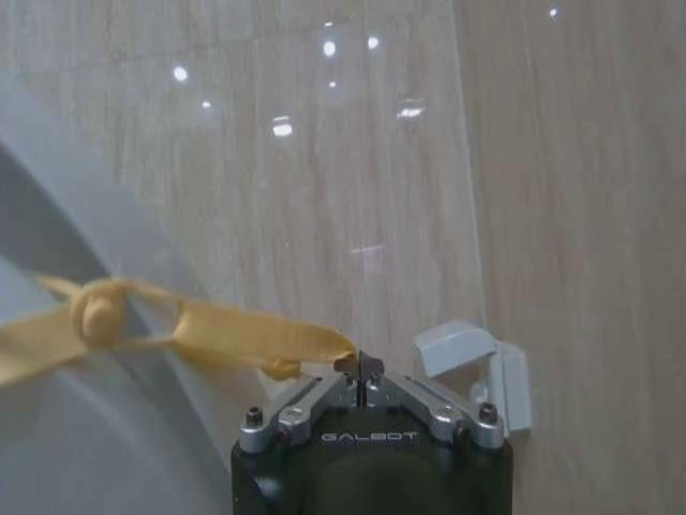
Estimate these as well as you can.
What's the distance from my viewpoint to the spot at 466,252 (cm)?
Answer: Its depth is about 60.4 cm.
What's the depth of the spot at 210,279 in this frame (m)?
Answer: Approximately 0.621 m.
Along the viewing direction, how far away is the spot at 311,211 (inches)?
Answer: I'd estimate 24.4 in.
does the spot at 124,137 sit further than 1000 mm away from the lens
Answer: no
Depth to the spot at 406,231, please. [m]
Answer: I'd say 0.612 m.
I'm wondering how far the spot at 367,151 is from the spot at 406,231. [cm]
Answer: About 12.7 cm, straight-line.
